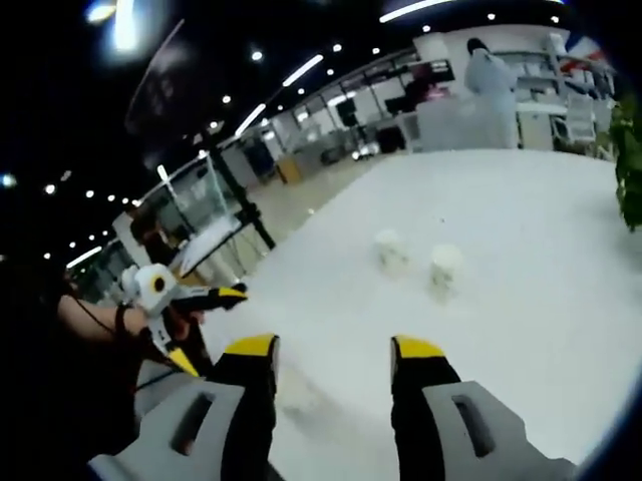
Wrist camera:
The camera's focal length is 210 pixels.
Does the spot at pixel <351, 415> lie farther from the camera than the spot at pixel <435, 155>? (Y/N) -> N.
Quick one: depth of the spot at pixel <430, 115>? -> 83.8 cm.
Along the viewing direction, how far away is the spot at pixel <372, 298>? -> 37.4 cm.
